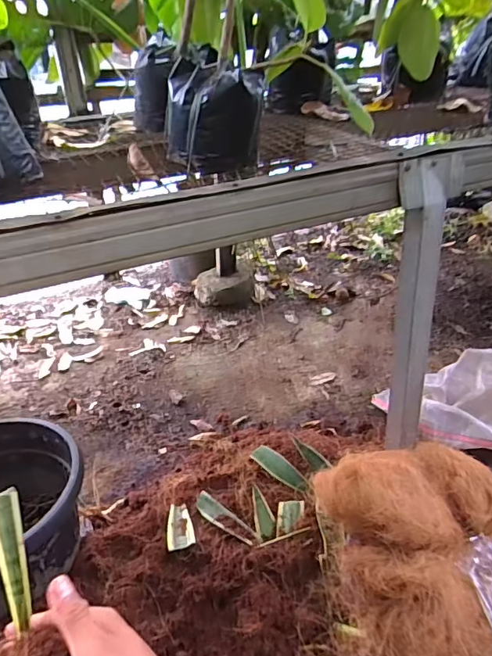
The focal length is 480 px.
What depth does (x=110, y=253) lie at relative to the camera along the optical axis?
62.5 centimetres

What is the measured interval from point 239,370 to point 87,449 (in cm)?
50.7

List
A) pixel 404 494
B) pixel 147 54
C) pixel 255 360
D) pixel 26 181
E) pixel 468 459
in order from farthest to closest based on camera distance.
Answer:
pixel 255 360, pixel 147 54, pixel 468 459, pixel 404 494, pixel 26 181

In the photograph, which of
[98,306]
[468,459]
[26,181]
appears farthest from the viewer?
[98,306]

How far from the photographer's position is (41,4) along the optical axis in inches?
57.63

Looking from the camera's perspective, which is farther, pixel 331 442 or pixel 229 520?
pixel 331 442

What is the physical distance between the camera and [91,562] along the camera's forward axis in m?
0.923

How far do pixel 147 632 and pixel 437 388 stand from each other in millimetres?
876

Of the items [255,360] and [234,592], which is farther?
[255,360]

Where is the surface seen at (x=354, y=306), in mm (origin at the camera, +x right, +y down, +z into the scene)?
(404, -78, 1783)

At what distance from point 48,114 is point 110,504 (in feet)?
4.035

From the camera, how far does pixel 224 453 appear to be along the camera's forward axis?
44.31 inches

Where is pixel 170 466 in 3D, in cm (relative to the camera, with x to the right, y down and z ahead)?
(-18.5, 33.8, 116.2)

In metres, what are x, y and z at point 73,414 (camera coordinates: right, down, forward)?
(-0.488, 0.244, 1.346)

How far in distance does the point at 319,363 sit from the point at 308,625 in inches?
31.74

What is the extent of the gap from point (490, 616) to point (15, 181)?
94.1 centimetres

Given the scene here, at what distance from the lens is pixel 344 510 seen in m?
0.817

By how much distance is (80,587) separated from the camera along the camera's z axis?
88.6 centimetres

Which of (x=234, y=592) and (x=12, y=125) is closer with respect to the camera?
(x=12, y=125)

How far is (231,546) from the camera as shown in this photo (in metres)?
0.920

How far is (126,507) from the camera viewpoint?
105.5 cm

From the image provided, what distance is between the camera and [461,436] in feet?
3.835

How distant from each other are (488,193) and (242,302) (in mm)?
1418
